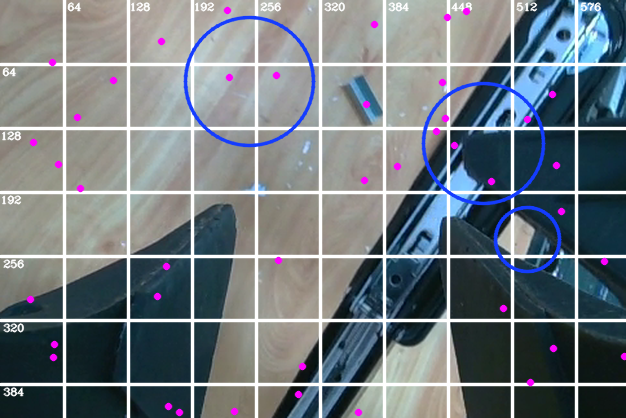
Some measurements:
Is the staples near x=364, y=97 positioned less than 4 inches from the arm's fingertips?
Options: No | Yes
No
